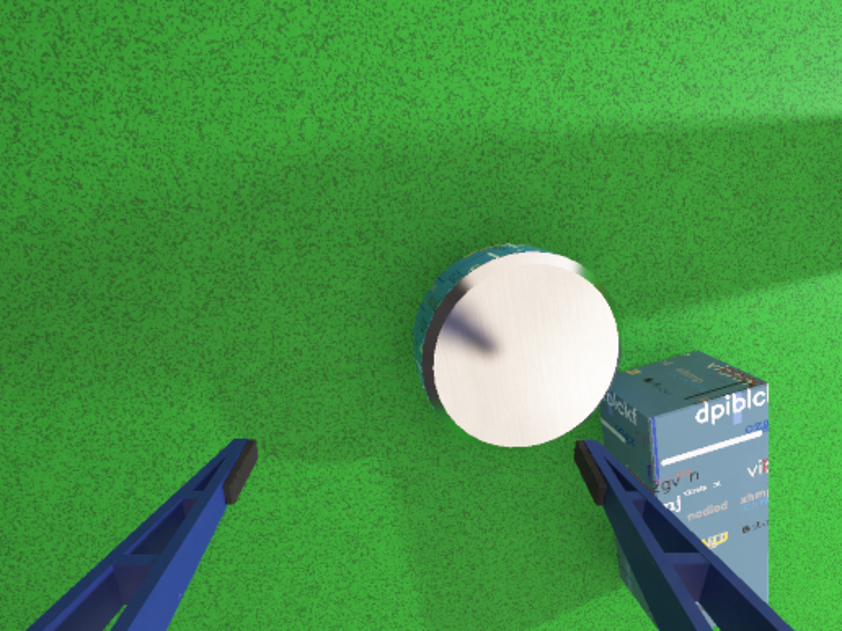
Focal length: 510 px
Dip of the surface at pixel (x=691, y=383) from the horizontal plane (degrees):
90
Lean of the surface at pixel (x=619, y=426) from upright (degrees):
0
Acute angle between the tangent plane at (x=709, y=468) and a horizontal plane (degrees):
0
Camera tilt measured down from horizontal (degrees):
73
